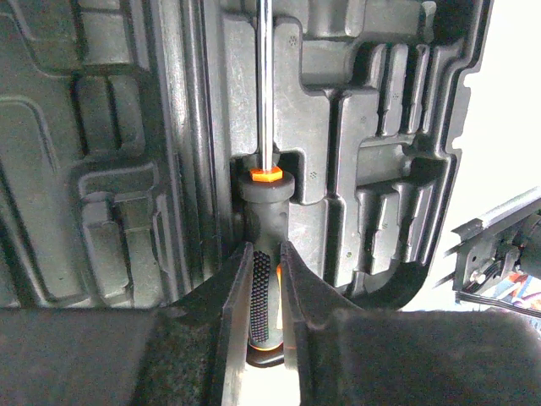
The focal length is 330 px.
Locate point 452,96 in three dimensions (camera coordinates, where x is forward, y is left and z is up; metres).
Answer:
(0.172, -0.095, 0.058)

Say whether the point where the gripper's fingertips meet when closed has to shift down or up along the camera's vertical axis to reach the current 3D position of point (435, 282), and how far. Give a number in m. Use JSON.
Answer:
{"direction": "down", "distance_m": 0.047}

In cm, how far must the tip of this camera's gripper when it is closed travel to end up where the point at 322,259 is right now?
4.1

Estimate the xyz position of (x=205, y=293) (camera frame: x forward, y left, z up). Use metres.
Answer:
(0.087, 0.018, -0.023)

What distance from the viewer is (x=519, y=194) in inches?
12.00

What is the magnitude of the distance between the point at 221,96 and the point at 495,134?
0.237 meters

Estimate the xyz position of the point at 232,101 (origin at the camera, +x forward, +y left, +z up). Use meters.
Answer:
(0.118, 0.015, 0.038)

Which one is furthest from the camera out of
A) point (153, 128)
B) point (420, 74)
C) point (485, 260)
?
point (485, 260)

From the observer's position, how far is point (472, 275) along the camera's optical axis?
291mm

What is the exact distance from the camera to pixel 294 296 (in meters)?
0.086

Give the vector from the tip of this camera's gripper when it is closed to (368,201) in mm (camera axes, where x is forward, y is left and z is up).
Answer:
(33, -57, 22)

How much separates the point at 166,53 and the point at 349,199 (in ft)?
0.355

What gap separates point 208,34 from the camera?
0.105 m

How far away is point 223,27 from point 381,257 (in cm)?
15.2

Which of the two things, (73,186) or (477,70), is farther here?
(477,70)

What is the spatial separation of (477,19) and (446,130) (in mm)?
53

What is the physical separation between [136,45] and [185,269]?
3.21 inches

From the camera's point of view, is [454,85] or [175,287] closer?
[175,287]

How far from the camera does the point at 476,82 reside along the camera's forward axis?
22.1cm

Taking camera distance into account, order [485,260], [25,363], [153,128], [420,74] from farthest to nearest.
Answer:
[485,260] > [420,74] > [153,128] > [25,363]

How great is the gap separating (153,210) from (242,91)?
2.17 inches

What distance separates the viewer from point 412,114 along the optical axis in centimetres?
16.9

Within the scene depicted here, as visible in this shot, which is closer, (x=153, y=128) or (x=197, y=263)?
(x=153, y=128)

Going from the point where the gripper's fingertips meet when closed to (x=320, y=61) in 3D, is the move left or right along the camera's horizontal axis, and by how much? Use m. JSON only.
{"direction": "right", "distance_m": 0.025}

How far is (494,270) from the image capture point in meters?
0.302

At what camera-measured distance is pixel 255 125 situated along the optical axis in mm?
126

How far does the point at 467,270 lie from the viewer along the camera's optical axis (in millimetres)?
285
